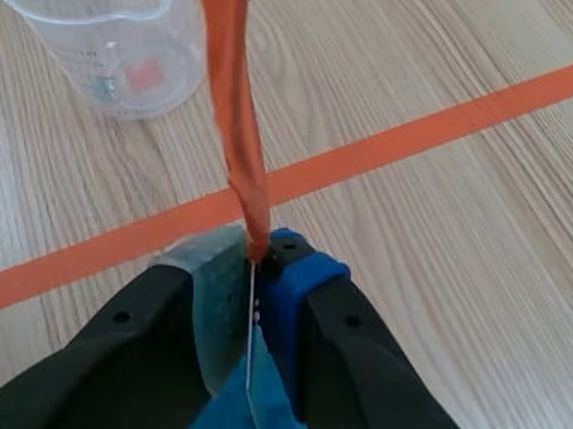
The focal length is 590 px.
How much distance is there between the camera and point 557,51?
13.34 inches

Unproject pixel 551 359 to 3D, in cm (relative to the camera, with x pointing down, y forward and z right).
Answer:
(6.6, 25.9, 12.1)

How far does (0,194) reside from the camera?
321 millimetres

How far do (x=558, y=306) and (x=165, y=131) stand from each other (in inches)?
8.82

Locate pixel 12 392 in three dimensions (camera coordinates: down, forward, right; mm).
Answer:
(22, 71, -33)

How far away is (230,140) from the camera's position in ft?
0.34

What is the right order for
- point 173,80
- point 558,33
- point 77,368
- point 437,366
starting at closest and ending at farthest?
point 77,368, point 437,366, point 173,80, point 558,33

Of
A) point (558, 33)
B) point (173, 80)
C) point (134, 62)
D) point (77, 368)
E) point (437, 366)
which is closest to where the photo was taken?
point (77, 368)

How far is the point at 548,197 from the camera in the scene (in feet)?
0.97

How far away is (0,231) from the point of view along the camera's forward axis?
1.018 feet

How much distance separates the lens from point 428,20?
35.6 cm

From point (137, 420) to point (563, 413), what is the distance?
223mm

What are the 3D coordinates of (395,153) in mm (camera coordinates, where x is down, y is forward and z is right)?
(-32, 314, 58)

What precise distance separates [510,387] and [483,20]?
21.9 cm

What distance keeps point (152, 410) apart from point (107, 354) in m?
0.02

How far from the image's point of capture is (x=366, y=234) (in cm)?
29.4

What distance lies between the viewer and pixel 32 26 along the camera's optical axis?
0.873 feet

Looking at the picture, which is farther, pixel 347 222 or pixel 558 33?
pixel 558 33

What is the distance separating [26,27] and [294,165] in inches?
7.90

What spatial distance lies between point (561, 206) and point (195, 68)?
0.672 feet

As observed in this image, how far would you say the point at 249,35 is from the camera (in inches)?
14.20

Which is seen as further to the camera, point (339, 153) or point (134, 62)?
point (339, 153)

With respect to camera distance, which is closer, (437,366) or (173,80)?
(437,366)
